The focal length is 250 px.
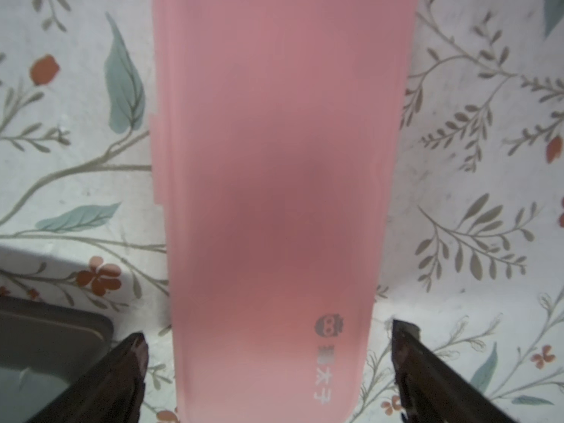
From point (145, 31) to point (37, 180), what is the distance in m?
0.061

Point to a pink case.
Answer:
(275, 179)

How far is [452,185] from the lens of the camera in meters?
0.111

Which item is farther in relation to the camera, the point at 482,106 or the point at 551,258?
the point at 551,258

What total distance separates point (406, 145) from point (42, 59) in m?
0.131

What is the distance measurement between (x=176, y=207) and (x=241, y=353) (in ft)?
0.189

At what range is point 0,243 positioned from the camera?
0.088 m

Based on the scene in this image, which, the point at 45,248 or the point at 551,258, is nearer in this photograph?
the point at 45,248

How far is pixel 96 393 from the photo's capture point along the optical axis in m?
0.070

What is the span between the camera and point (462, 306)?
0.426 ft

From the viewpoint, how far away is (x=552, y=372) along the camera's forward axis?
0.153m

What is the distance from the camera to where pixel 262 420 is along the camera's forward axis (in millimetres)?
105

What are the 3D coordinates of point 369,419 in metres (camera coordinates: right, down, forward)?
(0.047, 0.104, 0.141)

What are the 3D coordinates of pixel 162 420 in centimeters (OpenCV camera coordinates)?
(-5.6, 9.2, 11.9)

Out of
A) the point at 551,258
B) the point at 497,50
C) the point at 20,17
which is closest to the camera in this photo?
the point at 20,17

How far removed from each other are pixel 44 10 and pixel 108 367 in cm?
10.4

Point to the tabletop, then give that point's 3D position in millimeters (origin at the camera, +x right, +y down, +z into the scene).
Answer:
(499, 257), at (103, 20, 126)

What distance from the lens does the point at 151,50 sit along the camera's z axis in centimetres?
8.0

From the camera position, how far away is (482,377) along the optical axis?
0.145 m
